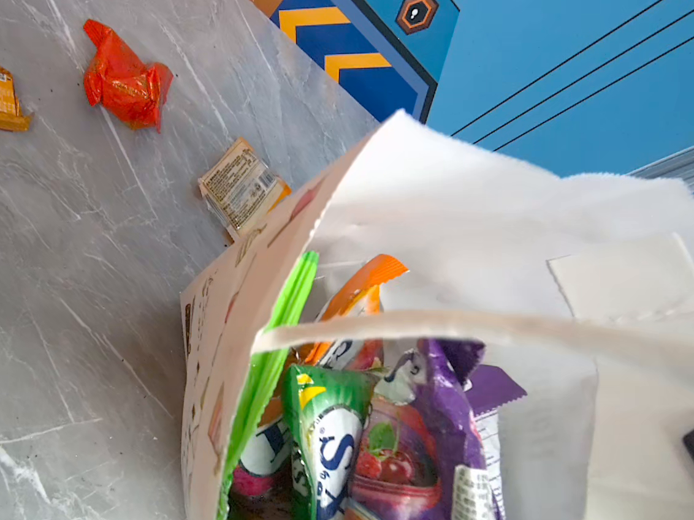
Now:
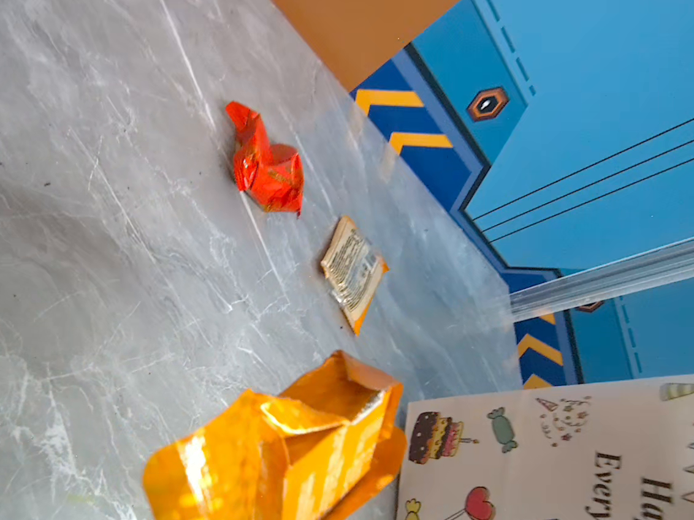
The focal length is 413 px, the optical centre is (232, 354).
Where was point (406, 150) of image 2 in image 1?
[343, 74]
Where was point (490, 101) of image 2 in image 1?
[419, 9]
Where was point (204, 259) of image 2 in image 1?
[49, 170]
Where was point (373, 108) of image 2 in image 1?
[298, 30]
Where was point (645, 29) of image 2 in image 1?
out of view
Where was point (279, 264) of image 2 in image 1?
[147, 181]
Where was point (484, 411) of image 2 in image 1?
hidden
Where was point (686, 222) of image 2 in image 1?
[670, 132]
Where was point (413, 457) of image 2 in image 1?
hidden
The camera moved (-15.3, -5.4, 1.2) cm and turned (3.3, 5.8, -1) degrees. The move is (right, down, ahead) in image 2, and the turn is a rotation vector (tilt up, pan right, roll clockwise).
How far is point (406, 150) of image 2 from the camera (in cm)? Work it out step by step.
Same point in image 1: (343, 74)
Lens distortion: small, but non-square pixels can throw off triangulation
Depth ~ 60.7 cm
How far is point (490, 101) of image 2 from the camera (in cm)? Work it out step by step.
Same point in image 1: (419, 9)
Lens distortion: small, but non-square pixels can throw off triangulation
Depth ~ 53.2 cm
